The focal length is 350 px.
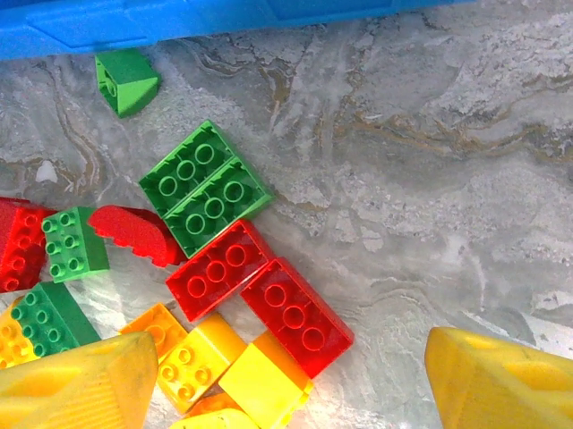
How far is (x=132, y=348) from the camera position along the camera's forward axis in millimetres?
81

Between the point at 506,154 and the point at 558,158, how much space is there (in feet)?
0.084

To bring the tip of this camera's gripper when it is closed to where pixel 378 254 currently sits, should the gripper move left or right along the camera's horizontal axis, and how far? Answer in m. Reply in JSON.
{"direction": "right", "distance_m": 0.053}

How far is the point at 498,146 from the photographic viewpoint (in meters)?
0.198

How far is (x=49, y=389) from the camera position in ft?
0.235

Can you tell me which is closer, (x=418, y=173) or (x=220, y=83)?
(x=418, y=173)

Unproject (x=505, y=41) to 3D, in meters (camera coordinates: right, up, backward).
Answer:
(0.126, 0.101, -0.201)

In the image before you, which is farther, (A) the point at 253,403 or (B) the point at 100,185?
(B) the point at 100,185

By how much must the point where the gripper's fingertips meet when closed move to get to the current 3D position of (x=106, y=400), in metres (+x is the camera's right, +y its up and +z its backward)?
(-0.038, -0.002, 0.023)

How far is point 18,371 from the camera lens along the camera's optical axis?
6.9 centimetres

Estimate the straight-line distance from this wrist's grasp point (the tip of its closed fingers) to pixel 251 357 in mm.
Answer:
110

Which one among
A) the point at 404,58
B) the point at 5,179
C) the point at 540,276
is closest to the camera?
the point at 540,276

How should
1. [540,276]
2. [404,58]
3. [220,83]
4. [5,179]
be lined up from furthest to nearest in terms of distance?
[5,179]
[220,83]
[404,58]
[540,276]

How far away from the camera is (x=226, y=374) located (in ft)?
0.641

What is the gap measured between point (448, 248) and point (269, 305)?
4.30 inches

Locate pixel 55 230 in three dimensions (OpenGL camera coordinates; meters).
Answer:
(-0.165, -0.011, -0.246)

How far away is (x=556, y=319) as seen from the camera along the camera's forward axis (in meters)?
0.185

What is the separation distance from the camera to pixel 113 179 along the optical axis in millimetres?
261

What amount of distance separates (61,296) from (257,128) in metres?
0.188

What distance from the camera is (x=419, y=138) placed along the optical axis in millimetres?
209

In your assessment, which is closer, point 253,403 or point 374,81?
point 253,403

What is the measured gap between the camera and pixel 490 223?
0.196m

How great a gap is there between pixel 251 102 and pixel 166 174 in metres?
0.076

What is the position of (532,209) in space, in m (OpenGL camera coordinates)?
(0.135, 0.003, -0.191)

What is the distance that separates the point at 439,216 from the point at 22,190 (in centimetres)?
31.4

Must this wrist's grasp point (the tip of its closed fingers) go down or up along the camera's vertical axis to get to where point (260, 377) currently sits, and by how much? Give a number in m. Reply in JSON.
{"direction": "down", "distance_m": 0.053}

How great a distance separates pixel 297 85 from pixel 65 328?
22.8cm
